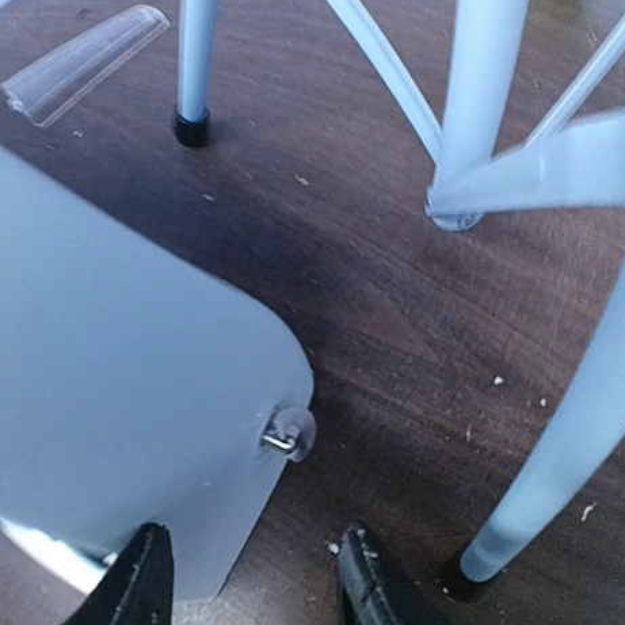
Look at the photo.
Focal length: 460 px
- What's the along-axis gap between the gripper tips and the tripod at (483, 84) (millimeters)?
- The remaining forward travel before the fingers are even with the tripod at (483, 84) is 62 millimeters.
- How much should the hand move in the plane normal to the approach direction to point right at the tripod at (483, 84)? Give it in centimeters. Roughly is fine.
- The in-plane displacement from the gripper axis to the tripod at (483, 84) amounts to 7 centimeters right and 10 centimeters up.
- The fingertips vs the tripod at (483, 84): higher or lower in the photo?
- In the photo, the fingertips appear lower than the tripod at (483, 84).
